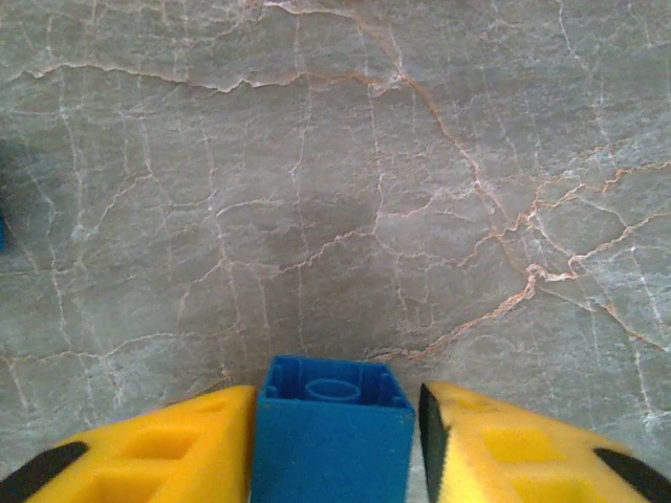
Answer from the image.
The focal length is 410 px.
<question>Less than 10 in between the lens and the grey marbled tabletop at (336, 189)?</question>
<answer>Yep.</answer>
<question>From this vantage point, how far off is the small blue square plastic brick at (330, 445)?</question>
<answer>It's about 3.0 in away.</answer>
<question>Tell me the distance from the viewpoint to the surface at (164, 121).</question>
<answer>4.3 in or so.</answer>
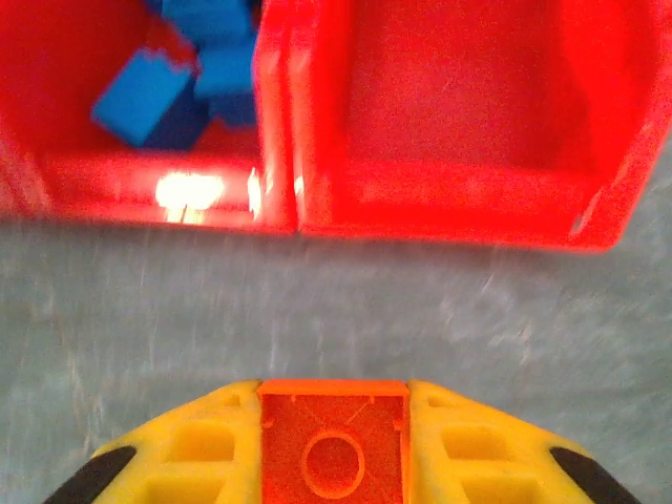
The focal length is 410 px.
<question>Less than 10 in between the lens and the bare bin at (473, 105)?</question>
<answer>Yep.</answer>
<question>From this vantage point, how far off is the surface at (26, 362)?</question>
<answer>It's about 7.5 in away.</answer>
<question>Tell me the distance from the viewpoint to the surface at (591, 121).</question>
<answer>6.0 in or so.</answer>
